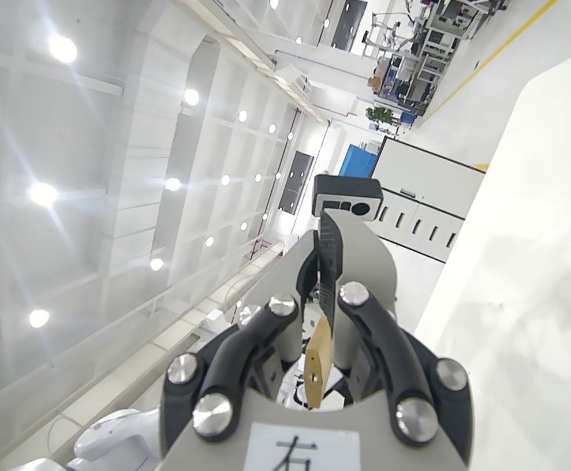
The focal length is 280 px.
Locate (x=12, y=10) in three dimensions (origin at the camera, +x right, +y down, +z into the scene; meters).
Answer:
(-2.198, -1.790, 1.941)

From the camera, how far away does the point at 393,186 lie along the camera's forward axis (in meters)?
1.938

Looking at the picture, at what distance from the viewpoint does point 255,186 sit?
635.5 cm

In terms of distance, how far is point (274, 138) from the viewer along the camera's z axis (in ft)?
20.645

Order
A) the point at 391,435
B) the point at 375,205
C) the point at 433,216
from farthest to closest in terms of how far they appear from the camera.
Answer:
the point at 433,216, the point at 375,205, the point at 391,435

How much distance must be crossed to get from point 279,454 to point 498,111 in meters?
3.029

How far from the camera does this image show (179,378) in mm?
69

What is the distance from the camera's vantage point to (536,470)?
0.196 metres

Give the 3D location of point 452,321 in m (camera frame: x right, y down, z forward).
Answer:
(0.273, 0.139, 0.437)

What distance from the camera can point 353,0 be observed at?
5812 millimetres

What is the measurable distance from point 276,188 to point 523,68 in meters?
5.127

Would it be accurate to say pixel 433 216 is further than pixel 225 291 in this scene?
No

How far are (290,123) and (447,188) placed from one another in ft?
16.915

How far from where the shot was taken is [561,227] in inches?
10.39

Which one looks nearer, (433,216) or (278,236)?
(433,216)

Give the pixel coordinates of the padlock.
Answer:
(316, 361)

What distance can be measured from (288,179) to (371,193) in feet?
21.155

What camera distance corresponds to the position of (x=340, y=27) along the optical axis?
19.722 feet
